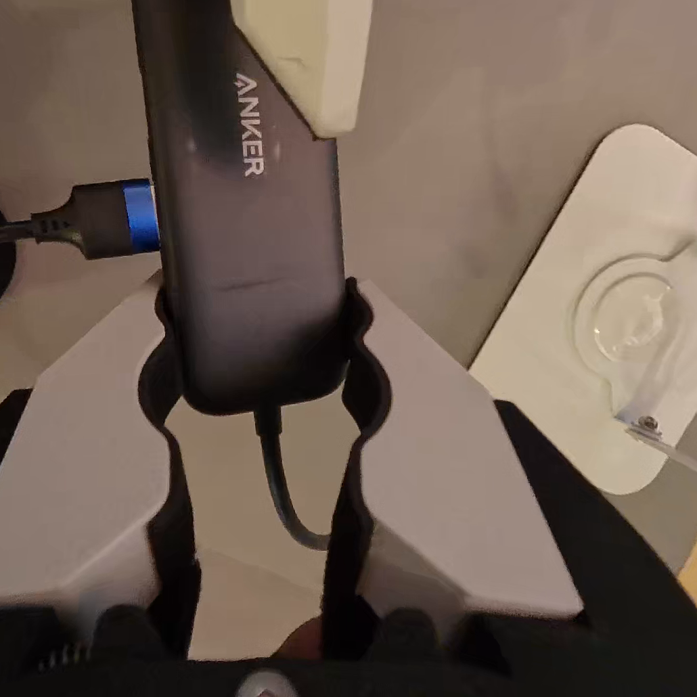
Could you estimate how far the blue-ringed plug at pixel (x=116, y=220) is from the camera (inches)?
Around 4.0 inches.
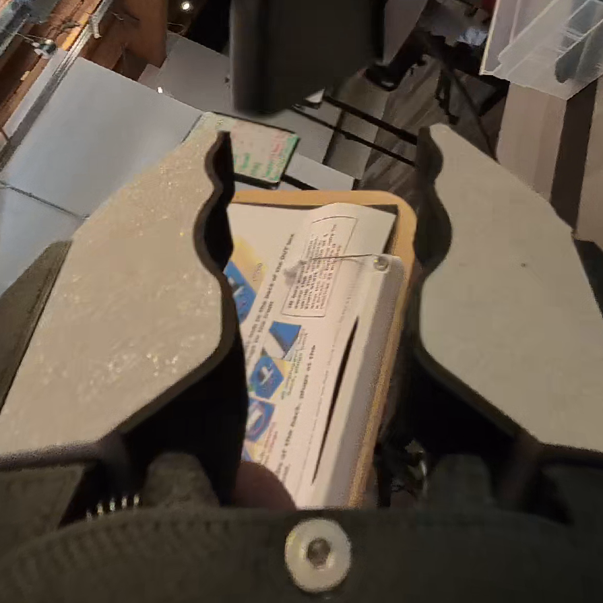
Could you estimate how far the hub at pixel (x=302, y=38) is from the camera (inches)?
Around 5.9 inches.
